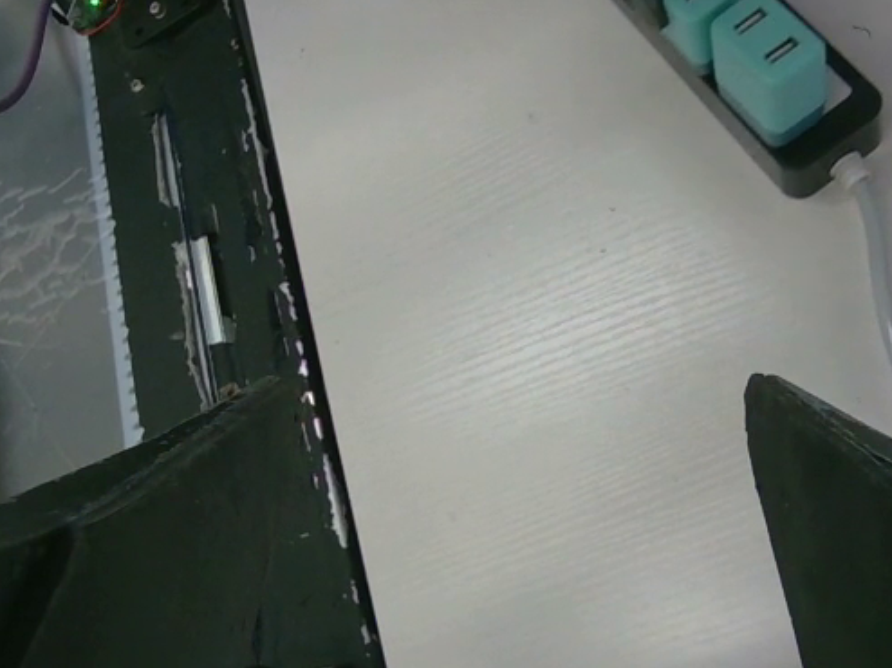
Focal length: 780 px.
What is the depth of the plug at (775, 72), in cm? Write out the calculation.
Actual size ≈ 5.4 cm
Edges: (721, 14), (818, 118)
Size in pixels = √((818 − 721)² + (118 − 14)²) = 142 px
Distance = focal length × actual size ÷ size in pixels = 780 × 5.4 ÷ 142 = 29.7 cm
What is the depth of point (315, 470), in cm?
39.5
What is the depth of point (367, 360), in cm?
40.1
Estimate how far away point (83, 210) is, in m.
0.505
